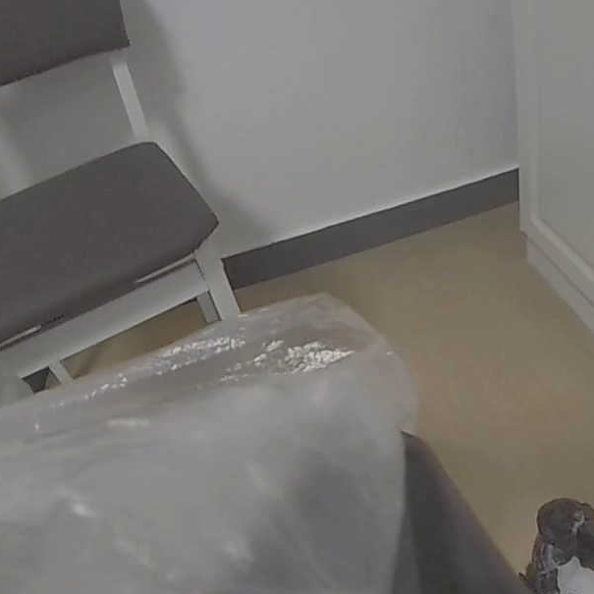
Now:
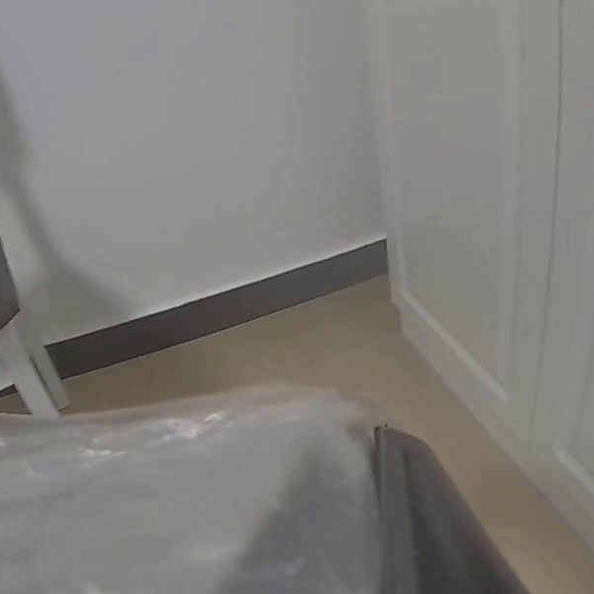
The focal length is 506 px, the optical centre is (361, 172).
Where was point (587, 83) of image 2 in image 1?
out of view
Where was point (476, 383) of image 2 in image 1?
out of view
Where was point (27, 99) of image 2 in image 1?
[185, 38]
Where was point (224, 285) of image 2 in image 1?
[361, 210]
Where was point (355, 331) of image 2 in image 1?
[483, 255]
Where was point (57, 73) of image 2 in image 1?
[213, 13]
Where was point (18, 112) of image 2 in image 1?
[176, 50]
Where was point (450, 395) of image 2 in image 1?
[573, 316]
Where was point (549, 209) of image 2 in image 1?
out of view
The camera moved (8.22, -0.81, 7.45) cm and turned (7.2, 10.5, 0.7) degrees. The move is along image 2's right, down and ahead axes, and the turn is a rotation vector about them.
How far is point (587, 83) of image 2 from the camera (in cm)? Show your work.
Match in image 1: out of view, so can't triangulate
Depth by eye ~ 38.7 cm
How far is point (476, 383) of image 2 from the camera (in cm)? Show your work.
Match in image 1: out of view, so can't triangulate
Depth by eye ~ 70.2 cm
